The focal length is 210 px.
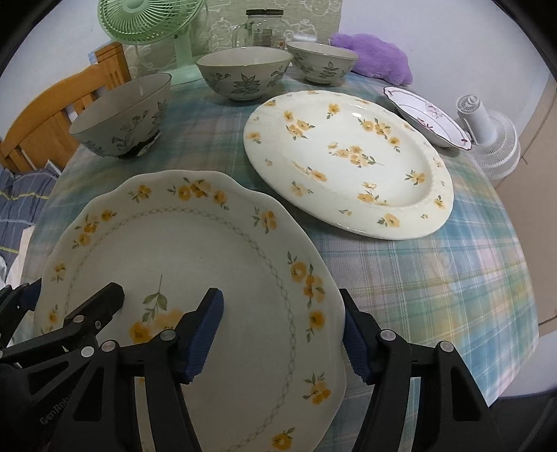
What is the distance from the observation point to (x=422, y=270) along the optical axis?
0.472 ft

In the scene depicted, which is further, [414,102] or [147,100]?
[414,102]

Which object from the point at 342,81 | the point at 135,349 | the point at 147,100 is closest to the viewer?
the point at 135,349

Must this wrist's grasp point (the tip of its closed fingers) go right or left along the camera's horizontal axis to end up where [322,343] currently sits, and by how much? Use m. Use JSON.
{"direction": "right", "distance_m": 0.020}

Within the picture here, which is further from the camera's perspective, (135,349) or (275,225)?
(275,225)

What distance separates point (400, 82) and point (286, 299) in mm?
575

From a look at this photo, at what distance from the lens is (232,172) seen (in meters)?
0.179

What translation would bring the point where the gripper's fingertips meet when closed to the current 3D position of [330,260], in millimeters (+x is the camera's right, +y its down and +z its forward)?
(36, -21, 16)

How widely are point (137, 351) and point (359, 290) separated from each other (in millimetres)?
133

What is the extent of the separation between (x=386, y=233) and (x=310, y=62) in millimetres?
293

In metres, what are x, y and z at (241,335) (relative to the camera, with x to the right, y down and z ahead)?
(-0.020, 0.054, 0.110)

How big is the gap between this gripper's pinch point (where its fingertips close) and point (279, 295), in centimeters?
1.6

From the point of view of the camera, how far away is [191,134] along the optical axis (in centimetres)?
20.8

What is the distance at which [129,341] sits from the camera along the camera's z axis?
0.337 ft

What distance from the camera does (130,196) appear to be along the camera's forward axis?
12.8cm

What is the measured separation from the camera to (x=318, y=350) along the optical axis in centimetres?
9.0

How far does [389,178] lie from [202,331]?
19.7cm

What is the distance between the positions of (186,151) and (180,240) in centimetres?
11.3

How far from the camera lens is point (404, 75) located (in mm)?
344

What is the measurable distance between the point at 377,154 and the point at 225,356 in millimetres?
225

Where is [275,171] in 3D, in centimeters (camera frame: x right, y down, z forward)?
(-0.1, -4.5, 13.9)

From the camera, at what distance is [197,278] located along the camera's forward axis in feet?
0.413

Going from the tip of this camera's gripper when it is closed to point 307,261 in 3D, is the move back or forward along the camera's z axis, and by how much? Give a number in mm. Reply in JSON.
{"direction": "back", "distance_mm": 22}

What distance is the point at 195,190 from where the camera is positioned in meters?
0.132

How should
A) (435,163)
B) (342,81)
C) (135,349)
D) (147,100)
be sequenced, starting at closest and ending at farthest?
(135,349), (147,100), (435,163), (342,81)

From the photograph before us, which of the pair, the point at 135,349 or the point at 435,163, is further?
the point at 435,163

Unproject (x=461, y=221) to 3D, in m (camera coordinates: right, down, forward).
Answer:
(0.205, -0.019, 0.173)
